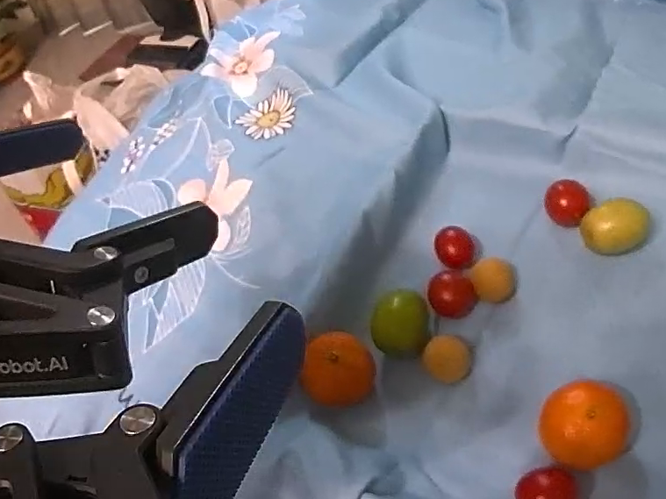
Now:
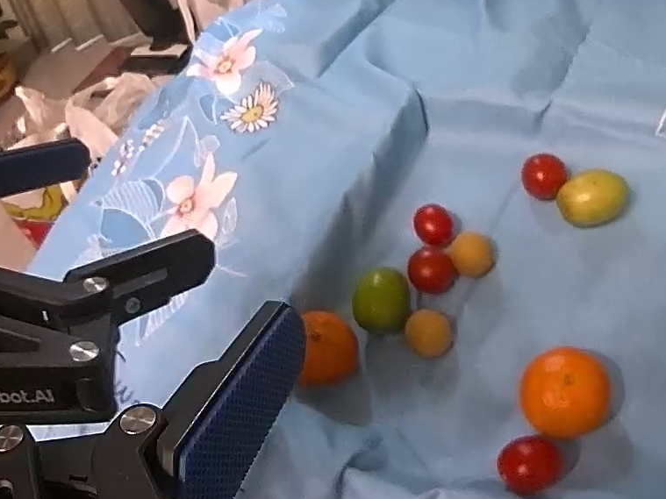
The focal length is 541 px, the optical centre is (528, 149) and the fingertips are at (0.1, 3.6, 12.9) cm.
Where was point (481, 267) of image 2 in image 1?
[502, 293]
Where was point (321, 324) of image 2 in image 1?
[338, 345]
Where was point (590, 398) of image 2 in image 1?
[609, 431]
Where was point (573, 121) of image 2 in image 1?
[597, 148]
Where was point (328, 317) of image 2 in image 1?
[346, 339]
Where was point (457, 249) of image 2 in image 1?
[478, 274]
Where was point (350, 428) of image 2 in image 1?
[365, 451]
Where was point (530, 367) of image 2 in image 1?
[550, 399]
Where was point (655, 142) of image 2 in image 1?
out of view
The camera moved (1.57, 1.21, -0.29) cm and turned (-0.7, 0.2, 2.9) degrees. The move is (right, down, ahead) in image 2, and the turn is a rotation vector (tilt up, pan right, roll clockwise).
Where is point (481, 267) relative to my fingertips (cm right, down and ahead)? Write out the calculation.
Same point in image 1: (502, 293)
Lens distortion: small
Without the rotation = (502, 293) rotated by (0.7, -0.2, -2.9) degrees = (507, 287)
Parallax in x = 507 - 481 = 26 px
Pixels from centre = 507 - 528 = -21 px
Depth = (focal length * move right - pixels from centre * move ahead) / parallax = (541 * 1.57 - (-21) * (-0.29)) / 26 = (849.37 - 6.09) / 26 = 843.28 / 26 = 32.4 cm
Right of the camera ≈ -2.9 cm
Down from the camera ≈ 7.2 cm
From the fingertips = (right, down, depth) - fingertips = (-2.9, 7.2, 32.4) - (0.1, 3.6, 12.9) = (-3.0, 3.6, 19.5) cm
Would closing now pinch that exact spot? no
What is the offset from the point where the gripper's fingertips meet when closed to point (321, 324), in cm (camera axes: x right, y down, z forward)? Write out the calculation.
Same point in image 1: (338, 345)
Lens distortion: too large to triangulate
Depth by eye ≈ 26.7 cm
Right of the camera ≈ -11.2 cm
Down from the camera ≈ 9.4 cm
From the fingertips = (right, down, depth) - fingertips = (-11.2, 9.4, 26.7) - (0.1, 3.6, 12.9) = (-11.3, 5.8, 13.8) cm
Would closing now pinch that exact spot? no
